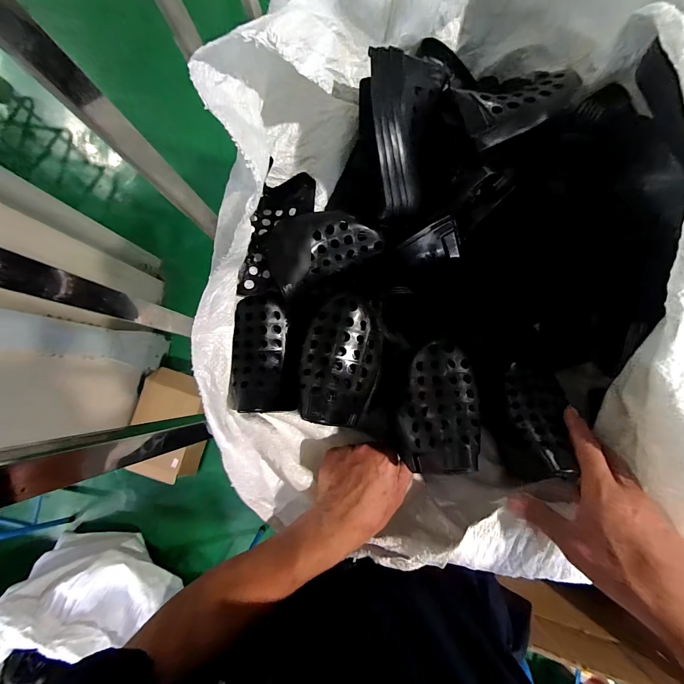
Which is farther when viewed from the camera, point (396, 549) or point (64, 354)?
point (64, 354)

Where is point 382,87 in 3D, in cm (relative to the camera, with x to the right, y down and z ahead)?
(3.2, -20.2, 26.1)

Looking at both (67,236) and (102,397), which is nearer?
(67,236)

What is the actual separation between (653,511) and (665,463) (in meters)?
0.041

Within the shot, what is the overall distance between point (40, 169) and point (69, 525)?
169.4 cm

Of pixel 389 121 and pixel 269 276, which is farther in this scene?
pixel 269 276

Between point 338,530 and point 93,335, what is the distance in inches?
45.96

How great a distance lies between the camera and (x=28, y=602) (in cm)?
104.3

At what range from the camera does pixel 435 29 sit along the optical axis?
0.325 metres

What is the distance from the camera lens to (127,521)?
1.447 m

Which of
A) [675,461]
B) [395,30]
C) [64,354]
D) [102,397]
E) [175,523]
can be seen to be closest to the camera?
[675,461]

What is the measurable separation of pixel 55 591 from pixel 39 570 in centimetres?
24.6

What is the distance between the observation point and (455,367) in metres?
0.312

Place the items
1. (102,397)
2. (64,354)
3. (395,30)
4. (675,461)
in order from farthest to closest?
(102,397), (64,354), (395,30), (675,461)

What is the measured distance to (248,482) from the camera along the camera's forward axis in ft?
1.128

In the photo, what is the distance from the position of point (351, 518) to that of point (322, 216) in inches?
11.89

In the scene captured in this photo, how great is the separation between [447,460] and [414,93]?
313 mm

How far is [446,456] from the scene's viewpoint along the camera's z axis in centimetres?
28.8

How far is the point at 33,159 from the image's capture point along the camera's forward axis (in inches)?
61.86

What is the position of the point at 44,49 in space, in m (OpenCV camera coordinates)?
(-0.152, -0.149, 0.168)

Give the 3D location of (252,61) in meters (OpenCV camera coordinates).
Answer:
(-0.080, -0.252, 0.295)

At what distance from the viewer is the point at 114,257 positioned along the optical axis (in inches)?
50.92

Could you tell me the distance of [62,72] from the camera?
0.177 meters
